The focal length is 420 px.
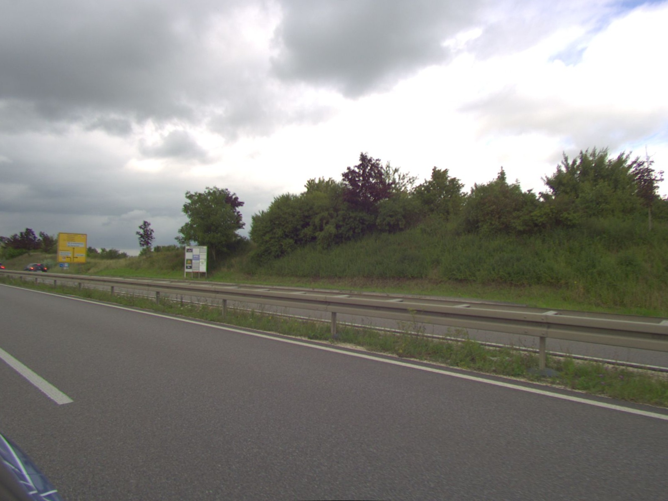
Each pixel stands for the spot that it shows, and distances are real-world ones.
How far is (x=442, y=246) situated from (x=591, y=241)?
911 cm

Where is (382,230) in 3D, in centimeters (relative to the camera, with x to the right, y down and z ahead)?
(433, -174, 3682)

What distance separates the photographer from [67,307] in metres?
13.0

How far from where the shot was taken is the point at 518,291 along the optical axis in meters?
22.1

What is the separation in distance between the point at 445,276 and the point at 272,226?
20068 mm

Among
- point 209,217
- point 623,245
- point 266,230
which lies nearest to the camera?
point 623,245

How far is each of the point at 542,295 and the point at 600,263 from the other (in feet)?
10.6

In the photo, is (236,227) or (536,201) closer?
(536,201)

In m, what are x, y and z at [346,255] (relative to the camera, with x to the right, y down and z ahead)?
(1.08, 0.41, 35.29)

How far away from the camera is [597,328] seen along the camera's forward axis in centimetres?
492

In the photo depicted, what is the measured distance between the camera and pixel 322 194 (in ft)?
135

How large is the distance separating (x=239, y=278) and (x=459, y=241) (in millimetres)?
21681

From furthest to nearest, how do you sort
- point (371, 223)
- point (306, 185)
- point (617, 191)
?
point (306, 185)
point (371, 223)
point (617, 191)

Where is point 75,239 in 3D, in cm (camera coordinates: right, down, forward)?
(-3892, -171, 6393)

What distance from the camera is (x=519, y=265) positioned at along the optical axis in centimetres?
2272

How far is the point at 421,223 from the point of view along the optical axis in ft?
113

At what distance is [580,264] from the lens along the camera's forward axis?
21.4 meters

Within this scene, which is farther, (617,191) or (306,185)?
(306,185)

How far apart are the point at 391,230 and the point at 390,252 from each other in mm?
4155

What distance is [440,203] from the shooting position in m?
37.8

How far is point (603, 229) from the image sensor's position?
23217 mm

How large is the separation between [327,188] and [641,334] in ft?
147

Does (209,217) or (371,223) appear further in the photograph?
(209,217)
